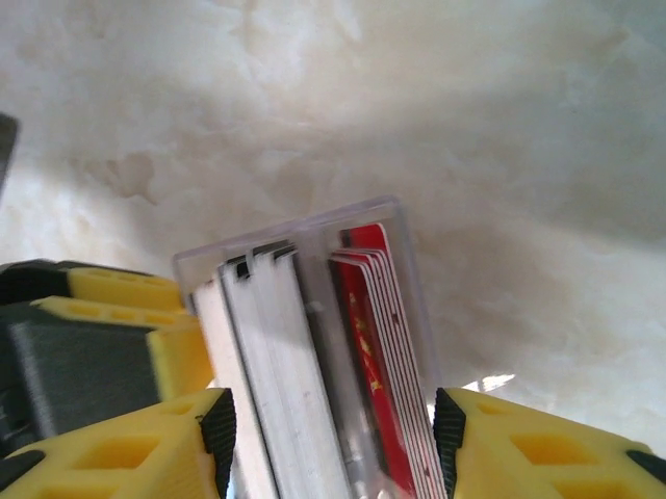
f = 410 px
Comparing the surface at (51, 432) with the surface at (467, 124), the nearer to the camera is the surface at (51, 432).
Comparing the surface at (101, 394) with the surface at (366, 99), the nearer to the camera is the surface at (101, 394).
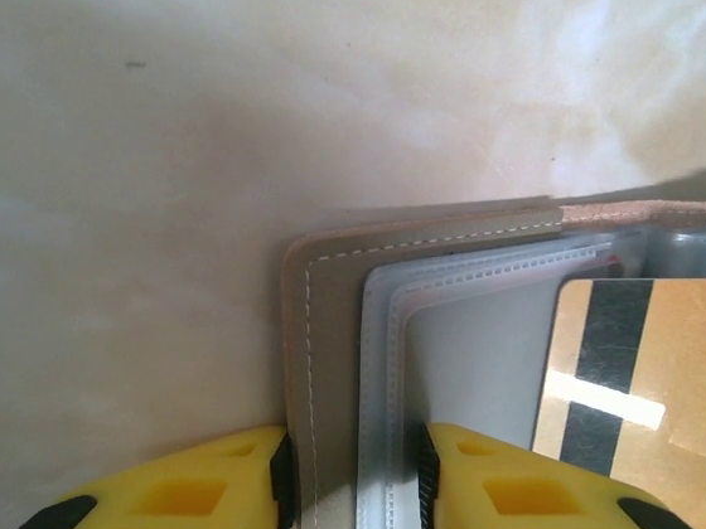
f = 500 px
Comparing the surface at (92, 226) with the surface at (312, 443), the nearer to the camera is the surface at (92, 226).
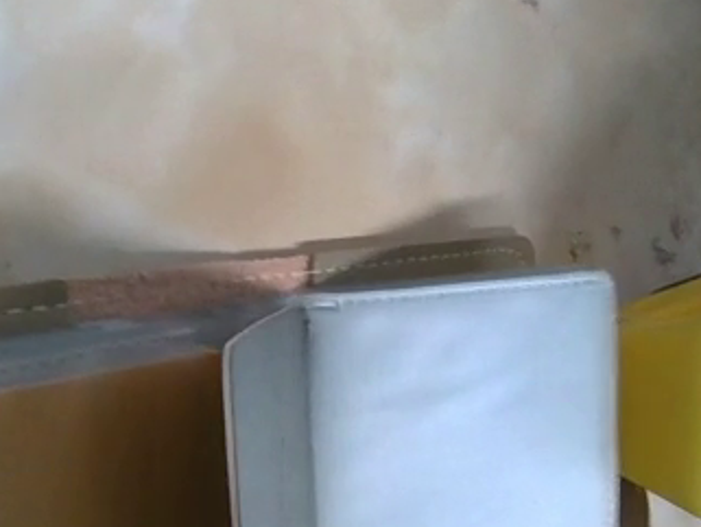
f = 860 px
Comparing the surface at (391, 202) with the surface at (97, 60), the nearer to the camera is the surface at (97, 60).
